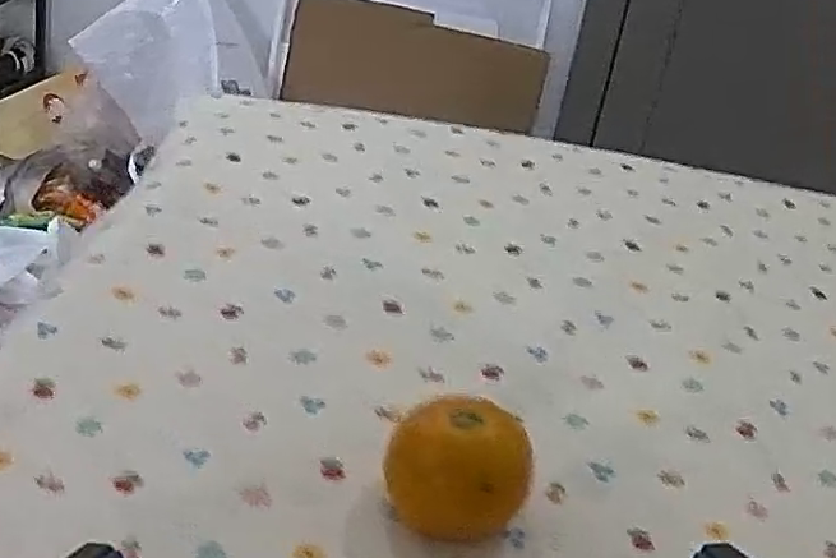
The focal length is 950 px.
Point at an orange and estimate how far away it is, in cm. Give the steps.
Position in the image: (461, 460)
Edge pixels: (383, 468), (532, 468)
Span in the image = 532 - 383 = 149 px
Physical span: about 3.8 cm
Depth = focal length * physical span / span in the image = 950 * 3.8 / 149 = 24.2 cm
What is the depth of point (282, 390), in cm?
28.8
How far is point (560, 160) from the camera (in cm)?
47.2
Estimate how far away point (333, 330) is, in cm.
31.9
